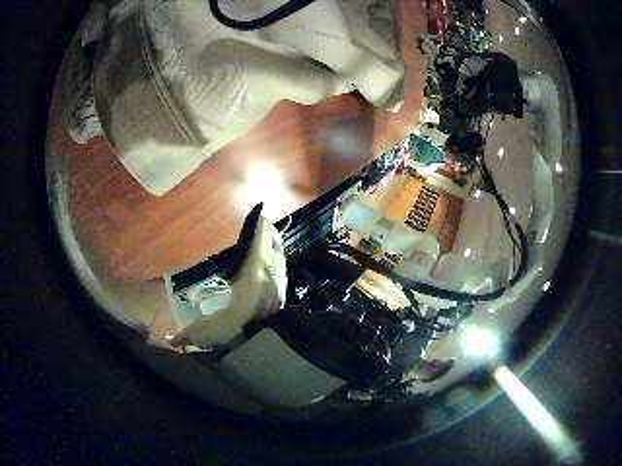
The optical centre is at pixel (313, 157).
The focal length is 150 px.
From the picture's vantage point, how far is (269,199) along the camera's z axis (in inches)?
6.78

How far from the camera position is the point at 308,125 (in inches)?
6.85

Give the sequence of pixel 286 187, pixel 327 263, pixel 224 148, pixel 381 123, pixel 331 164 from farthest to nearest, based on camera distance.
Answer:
pixel 327 263 → pixel 381 123 → pixel 331 164 → pixel 286 187 → pixel 224 148

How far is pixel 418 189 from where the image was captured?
4.879 metres

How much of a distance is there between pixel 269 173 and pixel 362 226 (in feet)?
1.147

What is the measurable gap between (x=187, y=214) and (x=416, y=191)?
6.431m

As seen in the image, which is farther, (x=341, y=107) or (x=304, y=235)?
(x=304, y=235)

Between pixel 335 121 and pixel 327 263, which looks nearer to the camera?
pixel 335 121

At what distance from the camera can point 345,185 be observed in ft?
1.458

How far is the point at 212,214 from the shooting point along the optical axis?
127 mm

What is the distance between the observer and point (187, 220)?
0.353 ft

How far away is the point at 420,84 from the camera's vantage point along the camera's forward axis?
0.491 m

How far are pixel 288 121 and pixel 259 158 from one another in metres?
0.049

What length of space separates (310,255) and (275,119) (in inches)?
18.32

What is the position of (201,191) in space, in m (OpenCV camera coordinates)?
(-0.103, 0.031, 0.112)

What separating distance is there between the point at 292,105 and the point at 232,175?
0.307 feet

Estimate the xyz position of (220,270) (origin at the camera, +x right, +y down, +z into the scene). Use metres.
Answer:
(-0.183, 0.225, 0.209)

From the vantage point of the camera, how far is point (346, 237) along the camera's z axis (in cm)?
51.5

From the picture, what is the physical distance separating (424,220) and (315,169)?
6054mm

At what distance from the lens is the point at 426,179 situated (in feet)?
16.505

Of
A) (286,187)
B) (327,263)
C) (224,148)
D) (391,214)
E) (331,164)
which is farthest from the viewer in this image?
(391,214)

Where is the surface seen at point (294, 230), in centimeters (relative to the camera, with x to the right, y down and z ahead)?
(-4.4, 17.3, 32.6)

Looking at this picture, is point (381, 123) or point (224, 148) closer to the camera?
point (224, 148)
